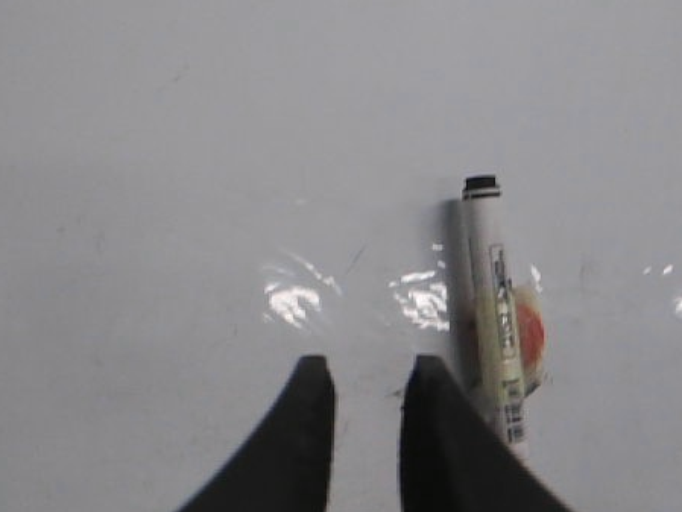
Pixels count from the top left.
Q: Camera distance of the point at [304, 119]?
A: 0.291 meters
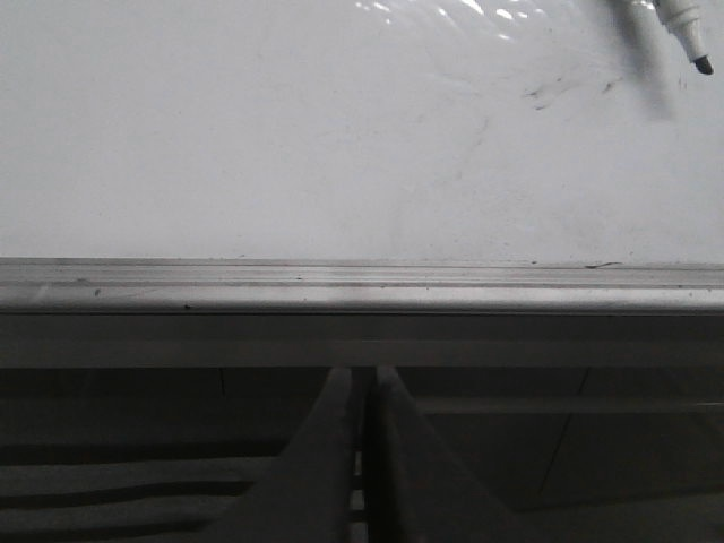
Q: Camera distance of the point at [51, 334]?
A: 0.208 meters
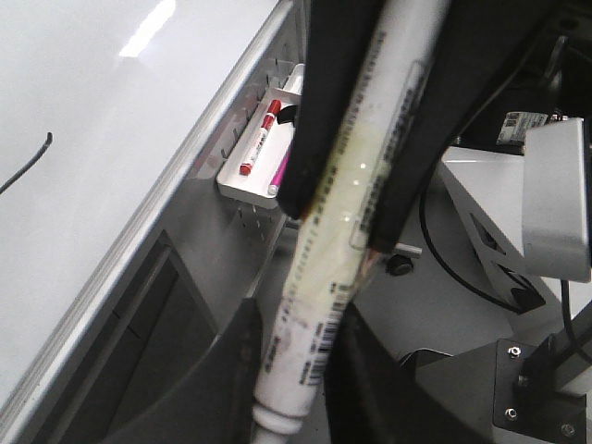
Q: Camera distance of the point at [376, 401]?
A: 0.072 meters
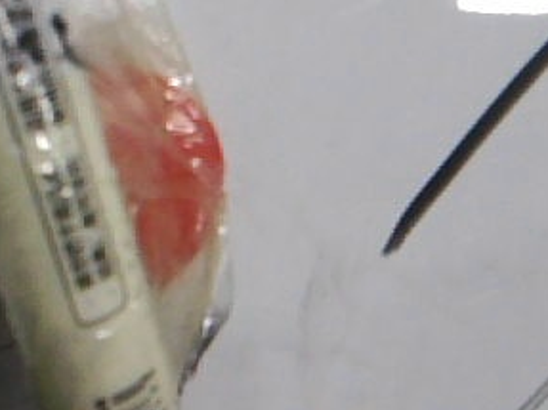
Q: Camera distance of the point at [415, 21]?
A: 0.122 meters
